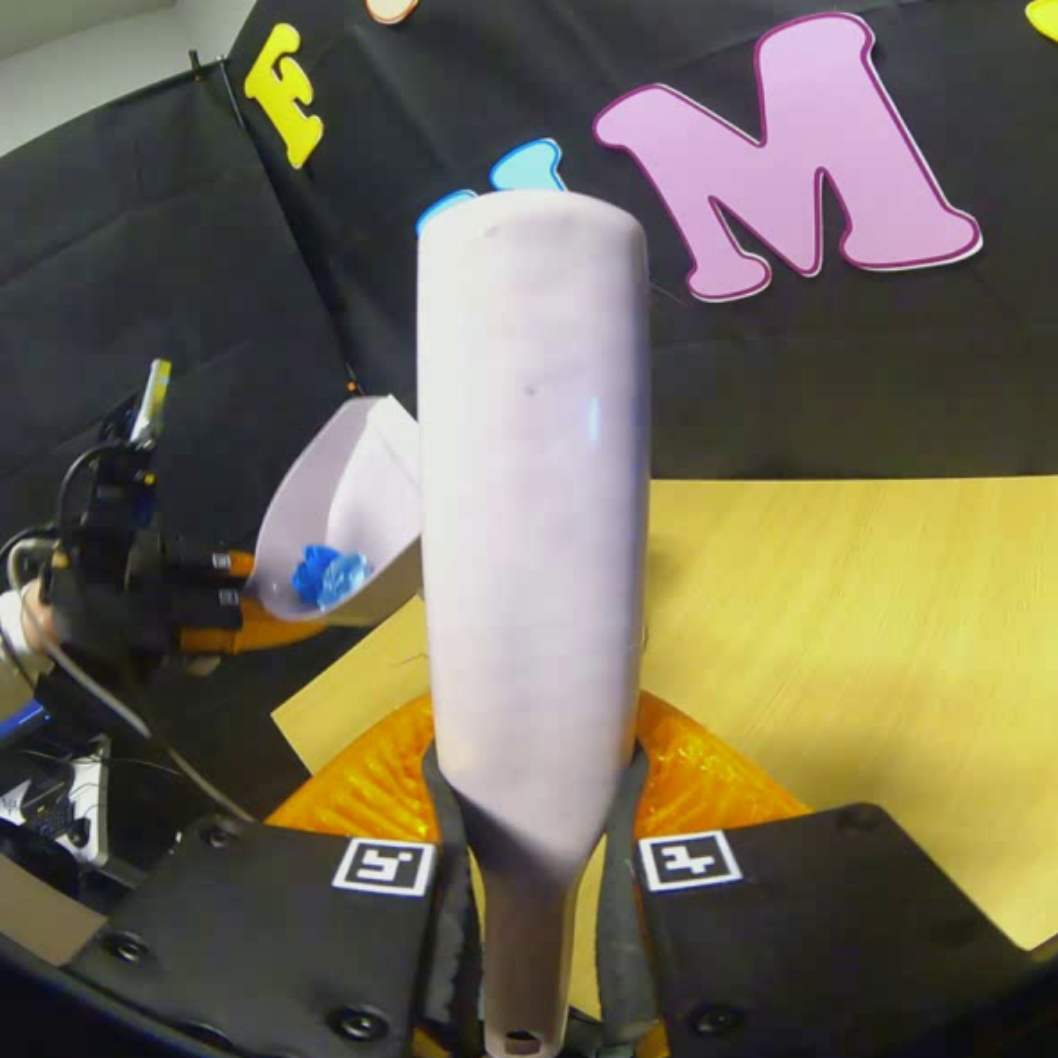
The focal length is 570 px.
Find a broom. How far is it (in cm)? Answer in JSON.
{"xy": [532, 512], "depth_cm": 8.4}
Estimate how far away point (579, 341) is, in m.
0.082
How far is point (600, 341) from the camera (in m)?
0.083
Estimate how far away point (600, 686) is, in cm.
8.8
